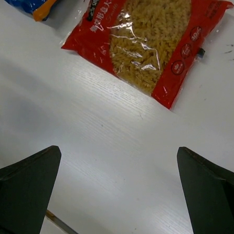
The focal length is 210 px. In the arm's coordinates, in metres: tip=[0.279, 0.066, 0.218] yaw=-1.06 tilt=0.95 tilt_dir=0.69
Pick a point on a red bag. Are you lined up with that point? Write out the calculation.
Red bag: at (152, 37)
Where the gripper would land if lowered straight down: (152, 142)
Error right in the picture ≈ 0.007 m
Error up in the picture ≈ 0.161 m
Picture right, in the arm's axes = (cos(yaw), sin(yaw)) = (cos(-1.06), sin(-1.06)) = (0.489, -0.872)
Picture up, in the arm's axes = (-sin(yaw), cos(yaw)) = (0.872, 0.489)
Move = error right × picture right + error up × picture up = 0.007 × (0.489, -0.872) + 0.161 × (0.872, 0.489) = (0.144, 0.073) m
Target = tip + move = (0.279, 0.066) + (0.144, 0.073) = (0.423, 0.139) m
Distance to move = √(0.144² + 0.073²) = 0.161 m
Lined up (within 0.02 m)? 0.161 ≥ 0.02, so no
